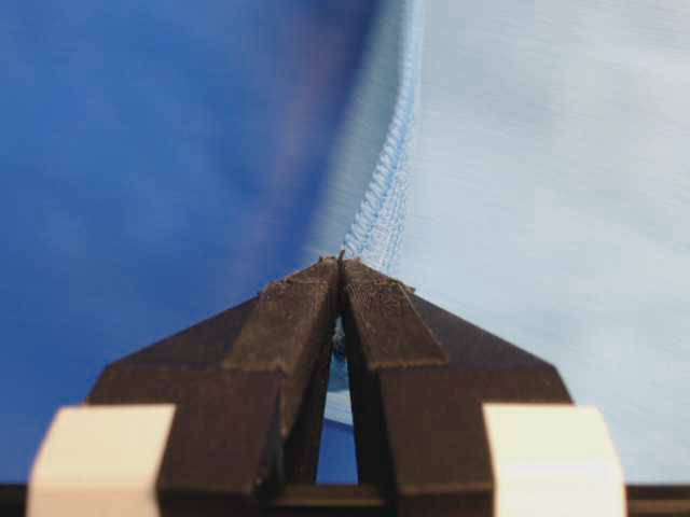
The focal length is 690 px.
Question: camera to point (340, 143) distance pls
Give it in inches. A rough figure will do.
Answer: about 10 in

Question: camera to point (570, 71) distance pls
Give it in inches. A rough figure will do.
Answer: about 10 in

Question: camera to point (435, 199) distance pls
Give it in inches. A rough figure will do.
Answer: about 9 in

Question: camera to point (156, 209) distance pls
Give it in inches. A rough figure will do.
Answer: about 10 in

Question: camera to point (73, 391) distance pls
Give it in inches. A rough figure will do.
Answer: about 9 in

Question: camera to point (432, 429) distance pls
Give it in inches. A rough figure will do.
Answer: about 3 in

